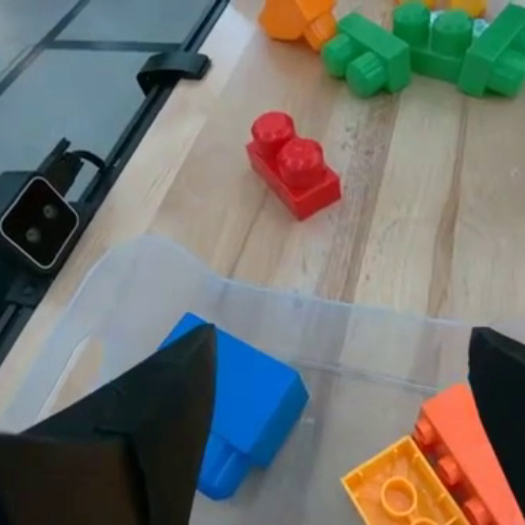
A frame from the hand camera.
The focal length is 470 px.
* **gripper-frame in-plane gripper move to the orange brick near 398,495:** right 3 centimetres, down 9 centimetres
* **sideways and up-down TCP shift to the blue block near 263,395:** left 3 centimetres, down 6 centimetres
* **the blue block near 263,395 offset from the gripper tips along pointing direction:** 6 centimetres
